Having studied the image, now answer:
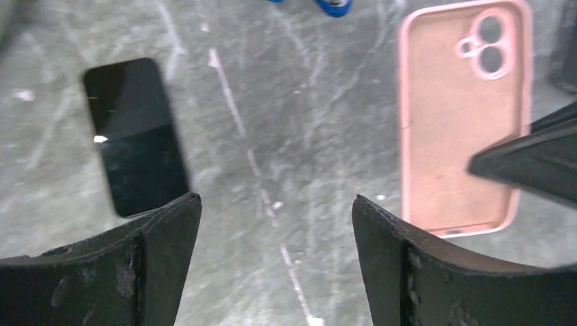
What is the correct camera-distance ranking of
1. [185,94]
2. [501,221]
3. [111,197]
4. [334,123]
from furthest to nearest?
[334,123]
[185,94]
[111,197]
[501,221]

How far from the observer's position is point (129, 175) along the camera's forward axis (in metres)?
0.273

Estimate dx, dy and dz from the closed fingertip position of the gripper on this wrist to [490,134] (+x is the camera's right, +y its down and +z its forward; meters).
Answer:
(0.136, -0.037, 0.038)

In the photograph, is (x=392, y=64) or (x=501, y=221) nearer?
(x=501, y=221)

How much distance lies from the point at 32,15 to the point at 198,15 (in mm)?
155

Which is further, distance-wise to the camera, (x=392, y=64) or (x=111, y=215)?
(x=392, y=64)

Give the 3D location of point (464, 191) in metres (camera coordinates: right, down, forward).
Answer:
(0.121, 0.018, 0.200)

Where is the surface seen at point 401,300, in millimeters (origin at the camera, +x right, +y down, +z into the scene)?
(33, 39, 85)

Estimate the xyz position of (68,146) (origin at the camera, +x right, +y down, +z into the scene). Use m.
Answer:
(-0.206, -0.017, 0.273)

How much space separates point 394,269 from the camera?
3.51 inches

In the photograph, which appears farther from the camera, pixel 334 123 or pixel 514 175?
pixel 334 123

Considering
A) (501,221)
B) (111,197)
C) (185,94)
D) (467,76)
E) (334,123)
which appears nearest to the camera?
(467,76)

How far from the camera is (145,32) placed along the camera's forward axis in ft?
0.973

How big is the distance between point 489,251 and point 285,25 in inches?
13.47

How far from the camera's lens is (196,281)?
277mm

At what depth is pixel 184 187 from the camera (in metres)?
0.280

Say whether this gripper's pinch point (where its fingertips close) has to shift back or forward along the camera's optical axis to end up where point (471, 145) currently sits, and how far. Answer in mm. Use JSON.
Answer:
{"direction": "forward", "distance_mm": 41}

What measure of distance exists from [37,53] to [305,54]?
26.3 centimetres

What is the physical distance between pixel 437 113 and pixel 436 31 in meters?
0.049

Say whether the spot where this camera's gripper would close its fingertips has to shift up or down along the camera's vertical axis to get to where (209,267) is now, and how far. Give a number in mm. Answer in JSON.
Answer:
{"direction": "down", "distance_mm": 81}

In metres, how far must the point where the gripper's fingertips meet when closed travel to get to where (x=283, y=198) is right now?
0.151

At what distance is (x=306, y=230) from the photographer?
0.983 ft

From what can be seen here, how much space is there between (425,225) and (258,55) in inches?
9.10

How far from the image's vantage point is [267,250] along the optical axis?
291 millimetres

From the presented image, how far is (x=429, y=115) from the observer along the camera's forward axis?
0.188 m

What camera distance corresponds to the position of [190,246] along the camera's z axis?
13.3 cm

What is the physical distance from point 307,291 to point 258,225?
0.082 metres
